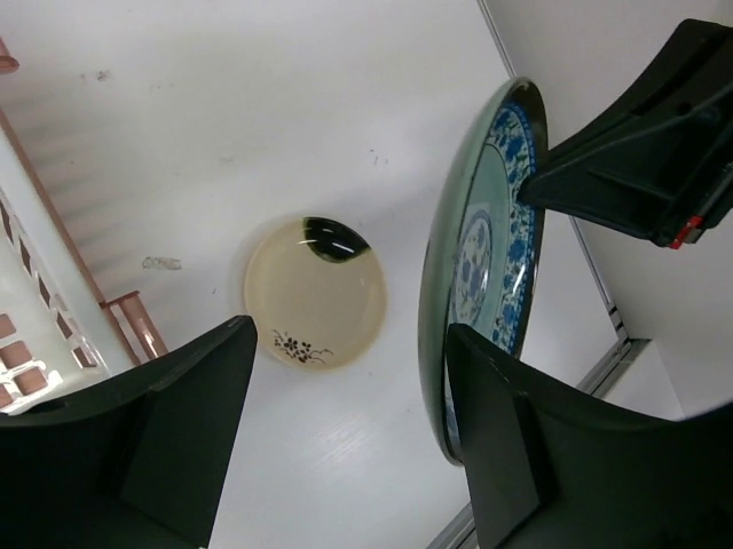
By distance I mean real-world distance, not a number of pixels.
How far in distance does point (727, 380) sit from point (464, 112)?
1.882ft

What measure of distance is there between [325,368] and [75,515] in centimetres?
36.9

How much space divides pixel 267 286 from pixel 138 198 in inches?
5.27

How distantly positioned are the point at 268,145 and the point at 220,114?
5.2cm

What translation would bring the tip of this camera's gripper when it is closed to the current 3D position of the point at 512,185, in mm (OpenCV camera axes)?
(76, -61, 67)

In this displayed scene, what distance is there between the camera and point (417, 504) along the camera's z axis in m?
0.477

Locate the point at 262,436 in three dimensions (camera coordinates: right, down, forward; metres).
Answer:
(-0.094, 0.143, 0.406)

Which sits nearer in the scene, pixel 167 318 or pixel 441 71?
pixel 167 318

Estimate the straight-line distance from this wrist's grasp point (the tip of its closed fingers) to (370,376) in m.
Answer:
0.333

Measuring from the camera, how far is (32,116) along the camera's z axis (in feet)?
1.147

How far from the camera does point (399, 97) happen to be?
54.5 cm

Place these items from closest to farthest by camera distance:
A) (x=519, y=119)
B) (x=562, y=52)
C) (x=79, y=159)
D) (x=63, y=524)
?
(x=63, y=524), (x=519, y=119), (x=79, y=159), (x=562, y=52)

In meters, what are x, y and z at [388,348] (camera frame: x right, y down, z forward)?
(0.024, 0.075, 0.487)

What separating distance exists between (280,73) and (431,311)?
0.415 meters

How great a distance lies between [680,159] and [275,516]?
0.405 meters

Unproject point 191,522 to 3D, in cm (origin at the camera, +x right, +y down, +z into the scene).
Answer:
(-3.9, 5.4, 9.9)

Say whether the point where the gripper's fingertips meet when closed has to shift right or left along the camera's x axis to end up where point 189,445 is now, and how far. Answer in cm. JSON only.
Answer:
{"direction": "left", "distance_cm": 3.2}

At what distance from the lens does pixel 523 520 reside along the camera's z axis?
0.075m

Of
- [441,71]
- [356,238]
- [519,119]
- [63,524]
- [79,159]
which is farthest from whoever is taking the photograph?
[441,71]

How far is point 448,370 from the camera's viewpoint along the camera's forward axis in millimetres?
139

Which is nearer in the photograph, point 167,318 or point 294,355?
point 167,318

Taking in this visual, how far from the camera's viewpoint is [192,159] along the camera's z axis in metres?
0.409

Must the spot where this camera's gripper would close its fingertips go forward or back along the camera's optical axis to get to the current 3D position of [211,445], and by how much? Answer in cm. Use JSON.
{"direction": "back", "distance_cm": 4.0}

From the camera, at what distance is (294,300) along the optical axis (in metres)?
0.437

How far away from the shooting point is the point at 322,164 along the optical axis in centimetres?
47.7

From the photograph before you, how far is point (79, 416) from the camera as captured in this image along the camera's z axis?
6.8 cm

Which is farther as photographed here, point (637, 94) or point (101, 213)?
point (101, 213)
